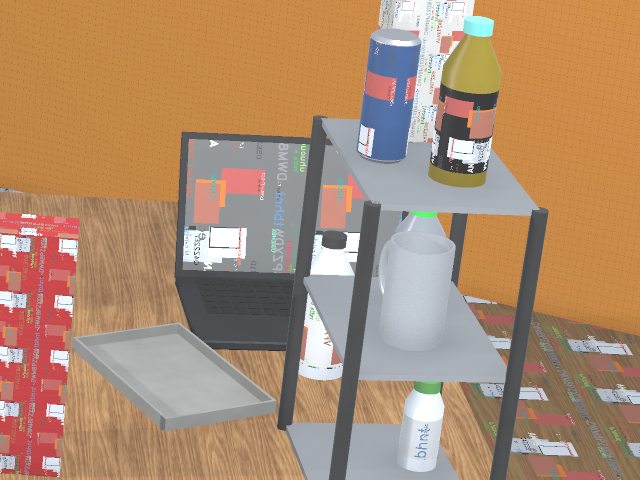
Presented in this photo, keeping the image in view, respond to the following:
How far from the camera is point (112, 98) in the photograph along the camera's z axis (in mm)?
4955

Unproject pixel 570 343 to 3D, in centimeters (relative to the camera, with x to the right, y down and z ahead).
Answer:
(52.4, 21.7, 463.4)

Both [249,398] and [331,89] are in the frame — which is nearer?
[249,398]

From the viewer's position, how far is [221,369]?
269.7cm

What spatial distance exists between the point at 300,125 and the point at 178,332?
2.080 metres

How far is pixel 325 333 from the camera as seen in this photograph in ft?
8.809

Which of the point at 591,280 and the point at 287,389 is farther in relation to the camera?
the point at 591,280

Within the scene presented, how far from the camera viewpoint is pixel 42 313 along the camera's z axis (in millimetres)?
2324

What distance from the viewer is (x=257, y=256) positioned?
2.956 metres

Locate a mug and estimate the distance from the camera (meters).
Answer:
(415, 289), 2.312 meters

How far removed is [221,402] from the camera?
2.610m

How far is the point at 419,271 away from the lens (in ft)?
7.562

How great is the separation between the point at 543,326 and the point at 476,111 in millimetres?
2499

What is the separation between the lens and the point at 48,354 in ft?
7.682

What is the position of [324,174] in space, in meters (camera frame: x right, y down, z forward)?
(0.006, -0.088, 2.965)

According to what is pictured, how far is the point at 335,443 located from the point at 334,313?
17.8cm

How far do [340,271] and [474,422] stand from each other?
9.52 inches

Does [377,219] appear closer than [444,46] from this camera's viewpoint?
Yes
